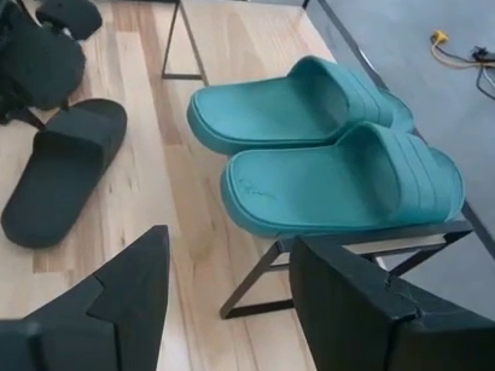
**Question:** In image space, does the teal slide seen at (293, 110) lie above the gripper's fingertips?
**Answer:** Yes.

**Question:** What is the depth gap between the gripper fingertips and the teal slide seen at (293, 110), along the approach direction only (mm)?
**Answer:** 317 millimetres.

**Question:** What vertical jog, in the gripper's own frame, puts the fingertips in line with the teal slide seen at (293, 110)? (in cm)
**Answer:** Down by 3.1 centimetres.

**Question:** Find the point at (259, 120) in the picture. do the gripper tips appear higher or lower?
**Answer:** Lower.

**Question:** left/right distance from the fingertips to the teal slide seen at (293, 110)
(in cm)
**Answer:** Right by 9.7 centimetres.

